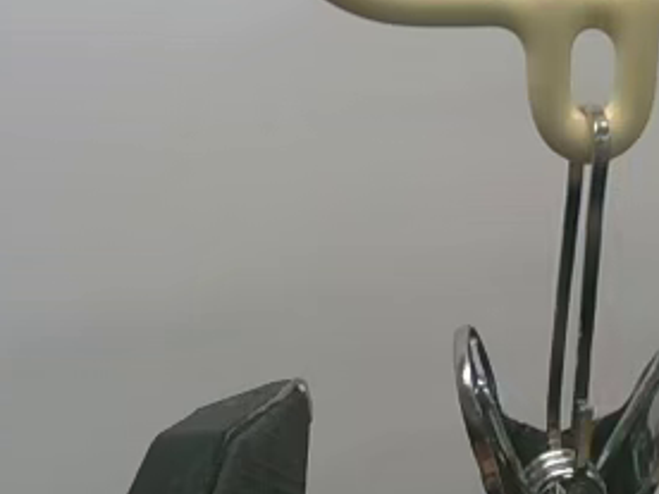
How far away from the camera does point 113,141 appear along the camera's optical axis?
26.18 inches

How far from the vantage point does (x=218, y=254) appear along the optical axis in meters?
0.684

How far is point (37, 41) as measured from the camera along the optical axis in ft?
2.121

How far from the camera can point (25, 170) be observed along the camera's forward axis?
0.677 m

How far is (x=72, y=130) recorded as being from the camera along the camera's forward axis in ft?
2.181

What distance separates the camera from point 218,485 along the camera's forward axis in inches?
3.09

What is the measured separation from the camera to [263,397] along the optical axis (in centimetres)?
10.1

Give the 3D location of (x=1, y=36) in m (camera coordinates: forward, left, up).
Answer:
(0.647, 0.203, 0.131)

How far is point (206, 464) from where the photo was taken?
0.266 ft

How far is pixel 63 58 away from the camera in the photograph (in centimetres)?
64.9

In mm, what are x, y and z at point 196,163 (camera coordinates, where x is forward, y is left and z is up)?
(665, 85, 55)
